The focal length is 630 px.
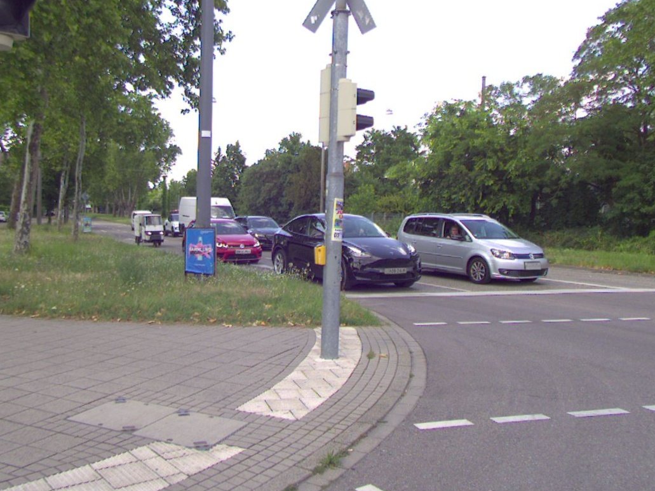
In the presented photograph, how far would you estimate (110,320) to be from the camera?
881cm

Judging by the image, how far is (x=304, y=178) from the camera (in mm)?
68597

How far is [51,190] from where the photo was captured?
62590mm

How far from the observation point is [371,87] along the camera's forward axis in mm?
6625

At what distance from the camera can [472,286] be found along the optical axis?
567 inches

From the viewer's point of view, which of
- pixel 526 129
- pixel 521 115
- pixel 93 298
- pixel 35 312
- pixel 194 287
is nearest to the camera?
pixel 35 312

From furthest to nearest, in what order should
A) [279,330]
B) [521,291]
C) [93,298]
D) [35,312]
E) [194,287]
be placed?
[521,291] > [194,287] > [93,298] > [35,312] > [279,330]

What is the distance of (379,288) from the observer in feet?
45.2

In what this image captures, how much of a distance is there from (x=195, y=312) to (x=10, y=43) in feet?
21.1

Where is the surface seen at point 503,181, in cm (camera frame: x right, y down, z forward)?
(1038, -369, 3907)

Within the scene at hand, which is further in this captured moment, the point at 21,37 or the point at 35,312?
the point at 35,312

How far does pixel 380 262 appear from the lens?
13292mm

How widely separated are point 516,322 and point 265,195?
66882 mm

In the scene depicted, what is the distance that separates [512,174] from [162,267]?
27574 millimetres

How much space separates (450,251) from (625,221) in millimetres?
25183

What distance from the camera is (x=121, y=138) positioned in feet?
154

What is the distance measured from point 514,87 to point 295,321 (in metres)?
33.7

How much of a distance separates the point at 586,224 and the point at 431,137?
10.7 meters

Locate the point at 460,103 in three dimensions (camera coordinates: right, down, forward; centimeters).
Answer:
(838, -868, 4112)

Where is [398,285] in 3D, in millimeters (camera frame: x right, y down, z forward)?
(1526, 859, 14338)

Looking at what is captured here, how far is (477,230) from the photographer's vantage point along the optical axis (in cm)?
1712

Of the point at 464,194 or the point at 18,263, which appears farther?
the point at 464,194

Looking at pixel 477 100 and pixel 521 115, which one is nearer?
pixel 521 115
